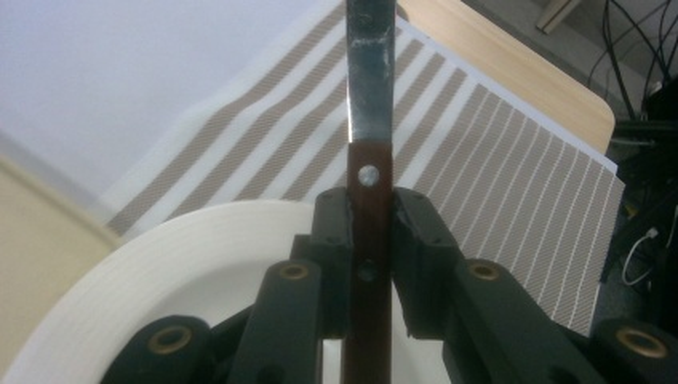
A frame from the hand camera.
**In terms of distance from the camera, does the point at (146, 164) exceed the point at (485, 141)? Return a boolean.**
False

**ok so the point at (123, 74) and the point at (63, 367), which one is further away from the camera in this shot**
The point at (123, 74)

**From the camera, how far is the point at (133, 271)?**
16.3 centimeters

